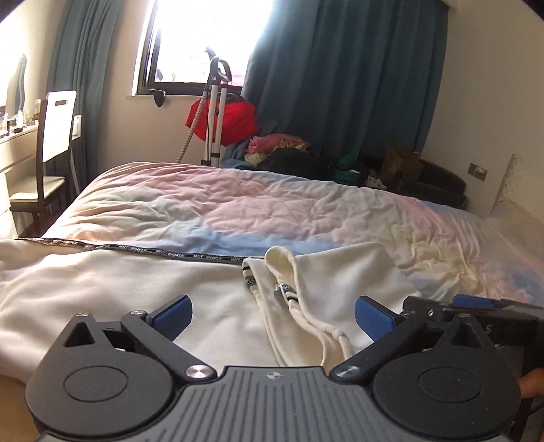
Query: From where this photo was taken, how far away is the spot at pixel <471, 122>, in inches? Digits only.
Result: 52.3
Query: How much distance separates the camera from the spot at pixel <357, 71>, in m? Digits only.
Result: 1.485
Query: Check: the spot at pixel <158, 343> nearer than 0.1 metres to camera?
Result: Yes.
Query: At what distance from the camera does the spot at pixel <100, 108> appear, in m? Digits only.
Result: 1.334
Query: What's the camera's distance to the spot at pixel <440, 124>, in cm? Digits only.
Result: 164.5
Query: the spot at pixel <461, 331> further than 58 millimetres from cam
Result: Yes.
